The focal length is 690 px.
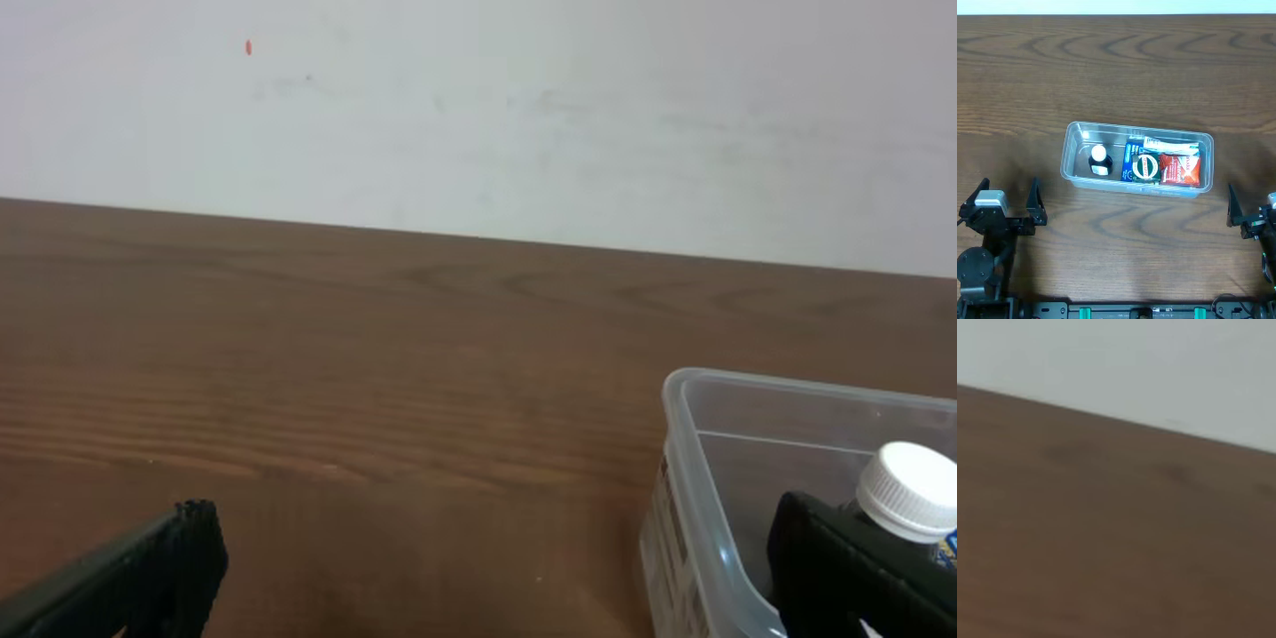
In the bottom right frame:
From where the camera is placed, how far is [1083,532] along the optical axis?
0.456 meters

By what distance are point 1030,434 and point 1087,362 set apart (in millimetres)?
87

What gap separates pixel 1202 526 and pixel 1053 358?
19.4cm

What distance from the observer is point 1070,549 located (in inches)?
17.13

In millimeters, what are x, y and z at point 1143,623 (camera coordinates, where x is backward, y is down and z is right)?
(-393, 79, 12)

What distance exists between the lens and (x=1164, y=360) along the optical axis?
59.6cm

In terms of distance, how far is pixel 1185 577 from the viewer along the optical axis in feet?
1.456

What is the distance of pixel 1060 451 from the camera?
54.1 centimetres

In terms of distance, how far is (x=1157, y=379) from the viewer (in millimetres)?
603

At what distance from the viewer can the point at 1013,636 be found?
353 mm

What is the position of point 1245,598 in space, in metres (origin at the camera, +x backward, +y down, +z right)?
(-0.444, 0.072, 0.073)

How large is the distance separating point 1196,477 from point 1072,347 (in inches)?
5.74

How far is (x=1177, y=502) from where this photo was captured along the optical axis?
524 millimetres

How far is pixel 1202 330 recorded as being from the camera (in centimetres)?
58.6

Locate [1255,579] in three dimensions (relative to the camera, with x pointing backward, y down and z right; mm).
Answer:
(-464, 63, 82)

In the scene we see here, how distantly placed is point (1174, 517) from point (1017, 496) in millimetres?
110
